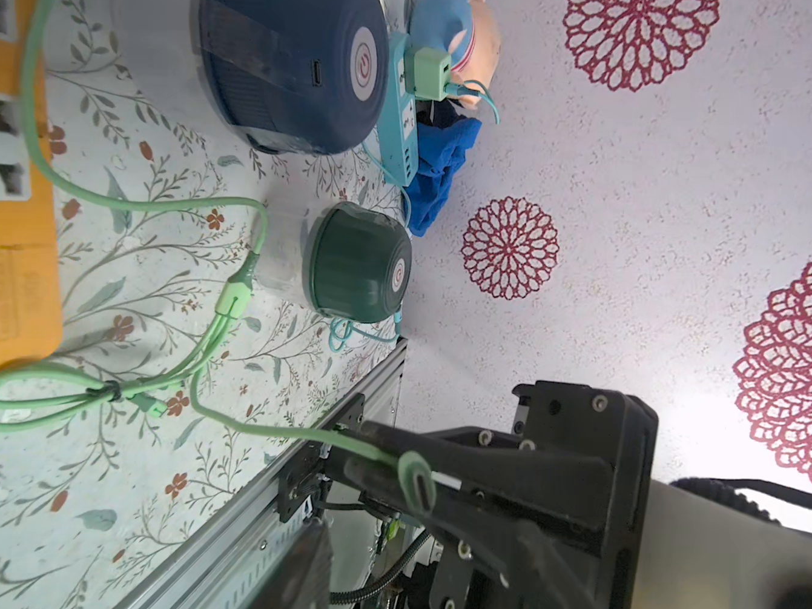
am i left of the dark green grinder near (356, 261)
nope
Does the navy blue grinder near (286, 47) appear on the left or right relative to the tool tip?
left
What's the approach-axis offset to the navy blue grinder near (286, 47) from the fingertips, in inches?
5.2
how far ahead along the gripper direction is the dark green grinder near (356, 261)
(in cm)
21.4
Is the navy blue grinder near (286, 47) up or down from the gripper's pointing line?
up
